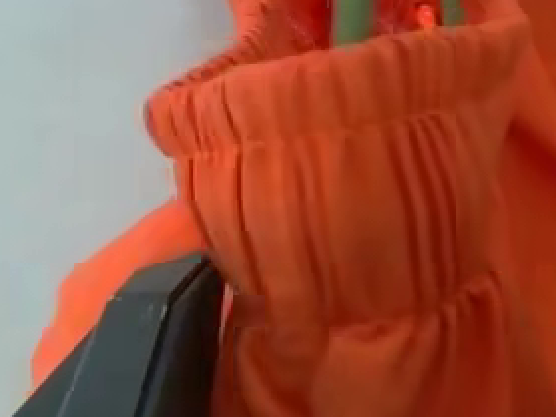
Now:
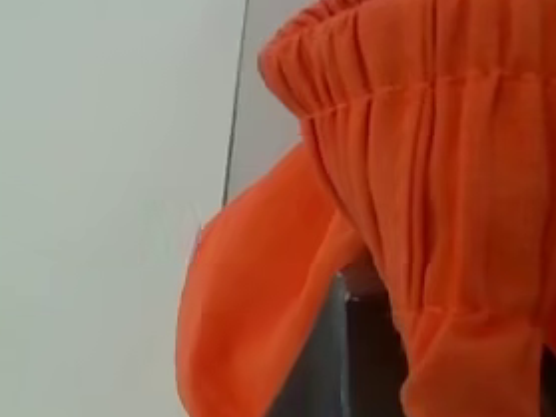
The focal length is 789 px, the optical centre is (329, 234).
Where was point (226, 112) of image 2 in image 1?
out of view
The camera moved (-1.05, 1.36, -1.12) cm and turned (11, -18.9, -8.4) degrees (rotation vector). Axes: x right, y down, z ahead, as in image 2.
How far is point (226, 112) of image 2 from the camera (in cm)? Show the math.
In image 1: out of view, so can't triangulate
Depth by eye ≈ 36.0 cm
